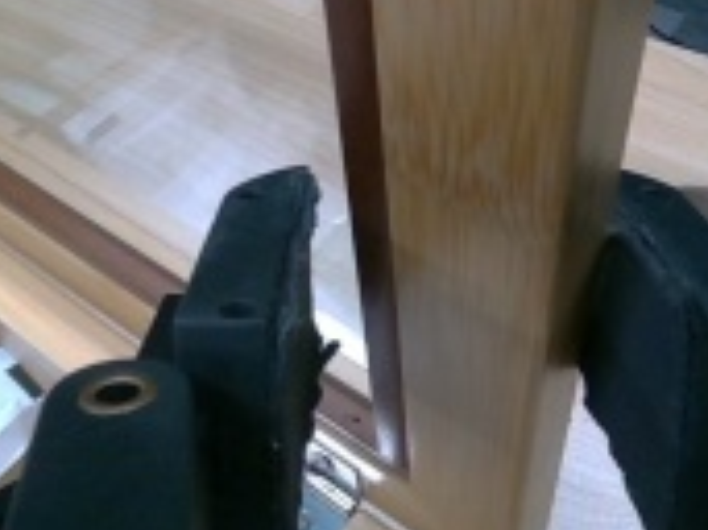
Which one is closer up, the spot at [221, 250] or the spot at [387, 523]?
The nearer one is the spot at [221, 250].
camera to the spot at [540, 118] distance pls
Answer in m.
Around 0.069 m.
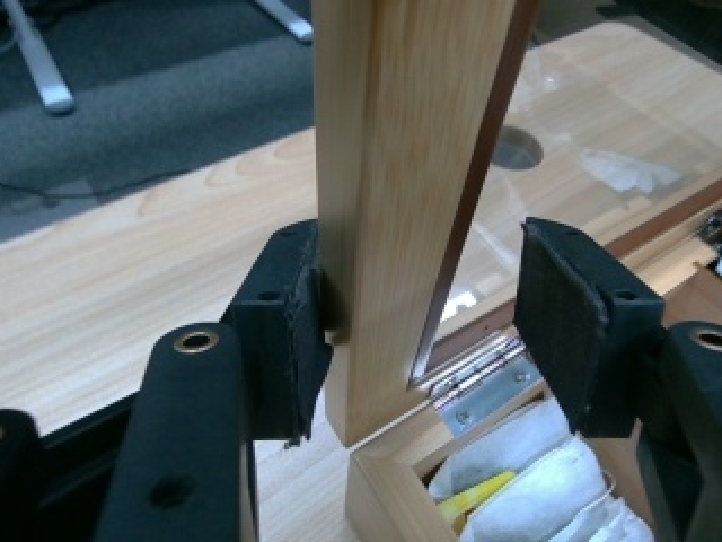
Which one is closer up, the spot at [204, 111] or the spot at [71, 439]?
The nearer one is the spot at [71, 439].
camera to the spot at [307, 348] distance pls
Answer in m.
Around 0.093 m.
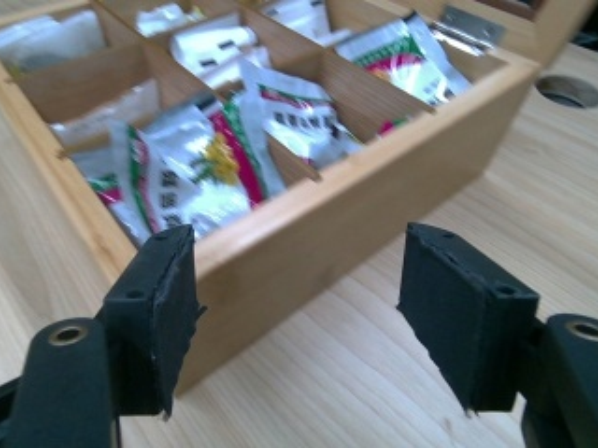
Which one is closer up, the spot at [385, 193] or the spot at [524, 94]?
The nearer one is the spot at [385, 193].
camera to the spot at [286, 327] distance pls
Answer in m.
Around 0.193 m.
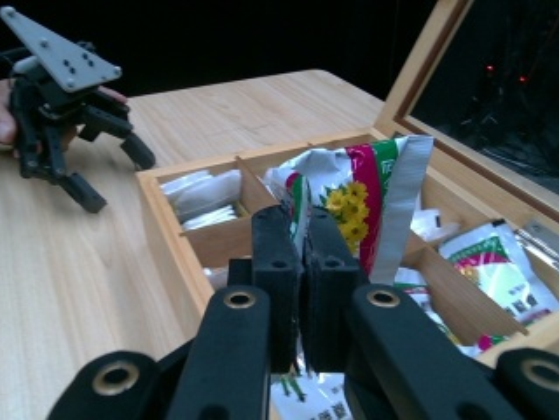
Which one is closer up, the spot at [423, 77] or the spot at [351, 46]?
The nearer one is the spot at [423, 77].
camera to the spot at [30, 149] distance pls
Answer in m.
Around 0.308 m.
